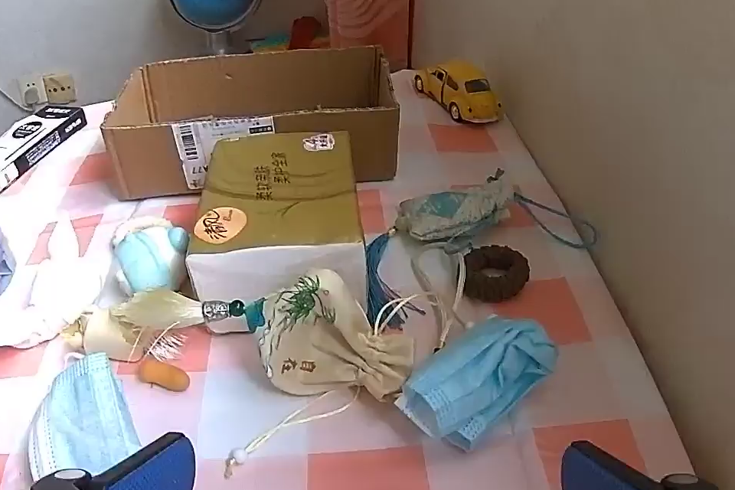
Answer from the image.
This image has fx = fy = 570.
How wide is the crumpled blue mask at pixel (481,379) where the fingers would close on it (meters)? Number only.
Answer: 0.046
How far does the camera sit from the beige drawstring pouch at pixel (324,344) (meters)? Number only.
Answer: 0.286
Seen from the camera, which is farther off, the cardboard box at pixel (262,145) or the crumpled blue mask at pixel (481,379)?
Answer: cardboard box
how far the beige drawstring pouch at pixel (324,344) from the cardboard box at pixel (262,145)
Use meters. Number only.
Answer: 0.158
